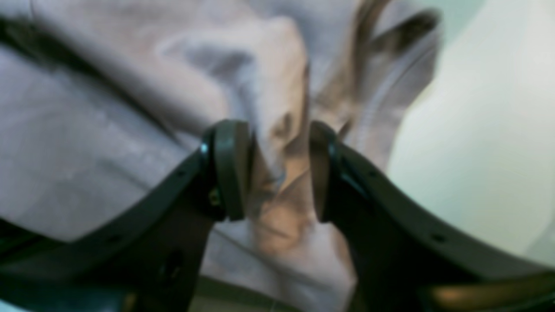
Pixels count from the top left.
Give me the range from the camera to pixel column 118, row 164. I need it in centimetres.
About 14 centimetres.
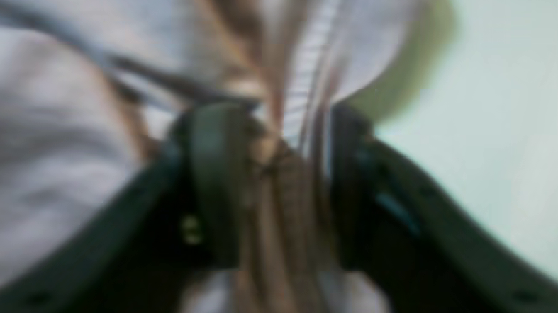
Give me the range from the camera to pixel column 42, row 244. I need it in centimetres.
About 11 centimetres.
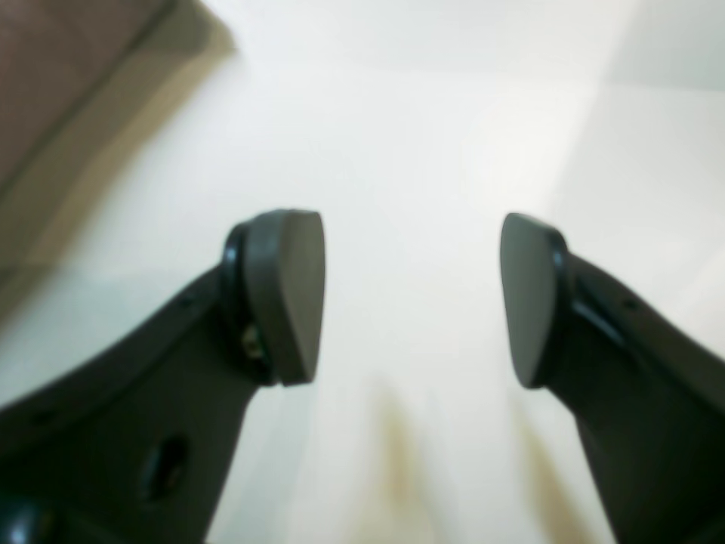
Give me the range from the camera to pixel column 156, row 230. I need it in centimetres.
About 18 centimetres.
